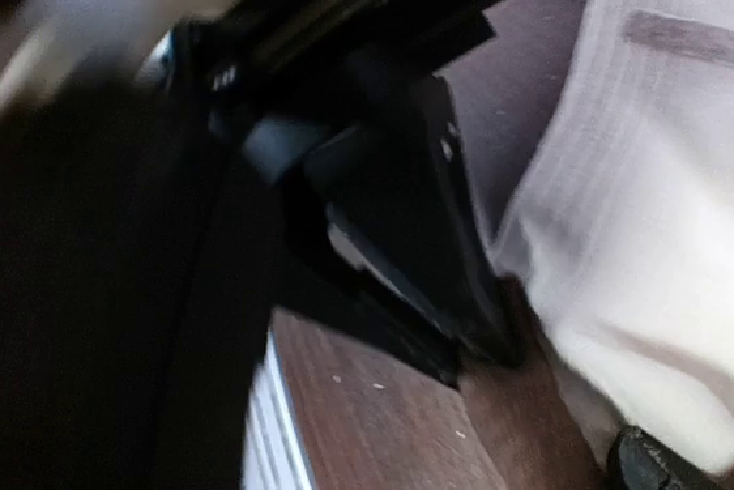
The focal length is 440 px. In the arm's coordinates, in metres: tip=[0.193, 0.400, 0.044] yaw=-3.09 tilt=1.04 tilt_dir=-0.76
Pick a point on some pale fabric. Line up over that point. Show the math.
Pale fabric: pixel (657, 213)
Going straight down, the gripper lands at: (480, 446)
Offset right in the picture ≈ 0.045 m
Offset up in the picture ≈ 0.055 m
Picture right, in the arm's axes = (cos(yaw), sin(yaw)) = (cos(-3.09), sin(-3.09)) = (-0.999, -0.052)
Picture up, in the arm's axes = (-sin(yaw), cos(yaw)) = (0.052, -0.999)
Move = offset right × picture right + offset up × picture up = 0.045 × (-0.999, -0.052) + 0.055 × (0.052, -0.999) = (-0.042, -0.057) m
Target = tip + move = (0.193, 0.400) + (-0.042, -0.057) = (0.151, 0.343) m
Length of the move = √((-0.042)² + (-0.057)²) = 0.071 m
Lined up already (within 0.02 m)? 0.071 ≥ 0.02, so no
